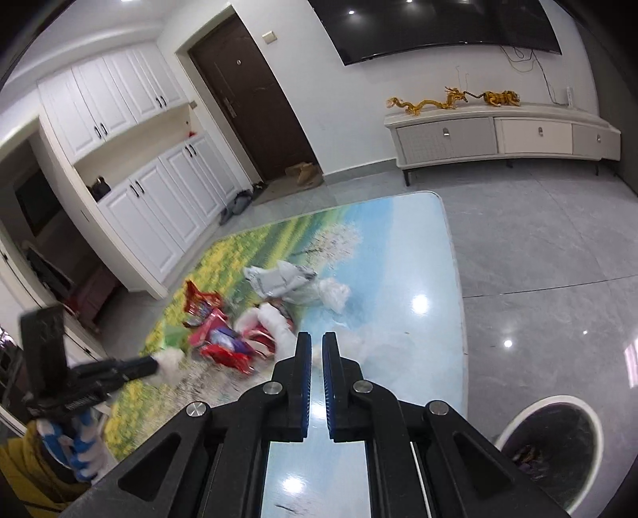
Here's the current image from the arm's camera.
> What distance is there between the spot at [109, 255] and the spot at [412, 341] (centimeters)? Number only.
227.0
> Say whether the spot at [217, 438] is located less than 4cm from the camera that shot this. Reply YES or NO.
NO
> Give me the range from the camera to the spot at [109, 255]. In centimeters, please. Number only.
153.3
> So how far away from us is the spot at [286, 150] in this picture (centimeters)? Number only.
229.7
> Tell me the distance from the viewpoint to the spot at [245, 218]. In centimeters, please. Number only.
209.8
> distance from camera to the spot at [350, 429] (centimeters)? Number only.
6.5
